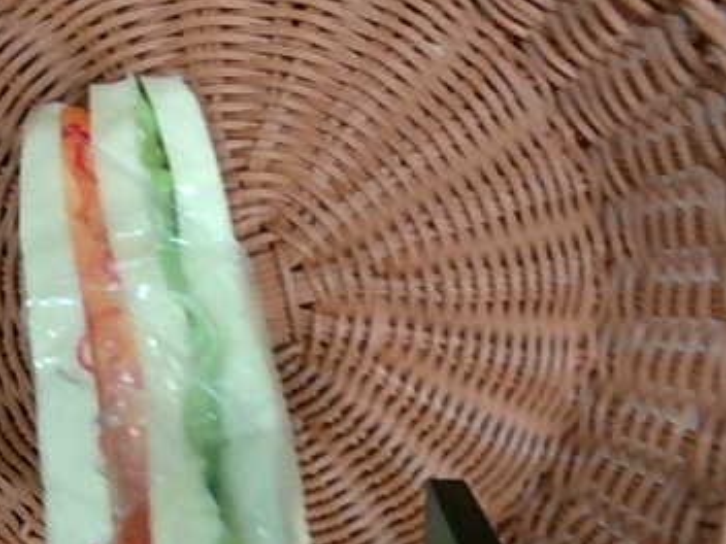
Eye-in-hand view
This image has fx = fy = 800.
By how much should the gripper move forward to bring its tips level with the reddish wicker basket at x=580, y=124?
79 millimeters
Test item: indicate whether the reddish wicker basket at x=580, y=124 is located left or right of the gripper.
right
